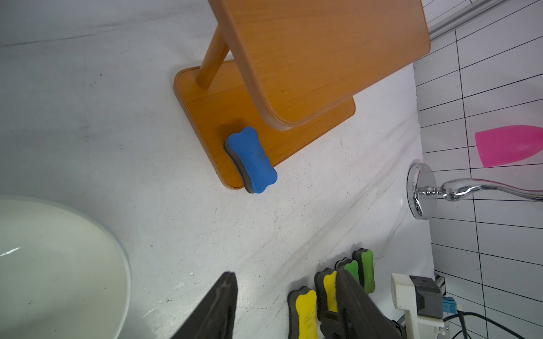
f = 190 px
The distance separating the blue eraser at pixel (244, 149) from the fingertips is 145 millimeters.
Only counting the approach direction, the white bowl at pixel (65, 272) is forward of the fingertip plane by 38 millimeters.
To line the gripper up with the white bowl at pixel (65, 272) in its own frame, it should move 171 millimeters to the left and 48 millimeters down.
